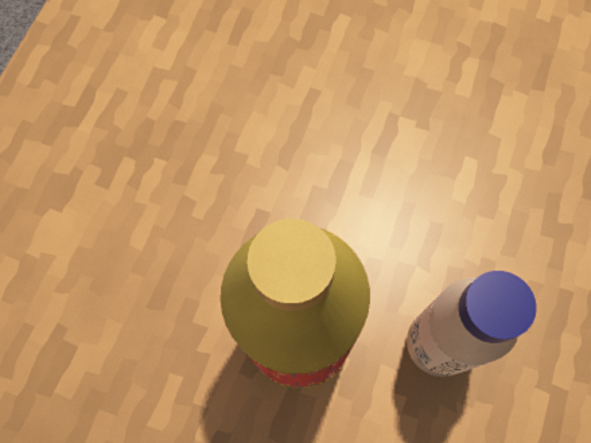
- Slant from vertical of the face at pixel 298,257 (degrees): 90 degrees
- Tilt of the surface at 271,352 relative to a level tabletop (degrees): 60 degrees
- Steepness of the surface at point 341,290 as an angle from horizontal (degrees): 60 degrees
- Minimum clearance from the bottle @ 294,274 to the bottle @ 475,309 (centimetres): 3.5 cm
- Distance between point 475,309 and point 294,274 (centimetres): 9.3 cm
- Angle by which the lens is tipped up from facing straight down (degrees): 21 degrees
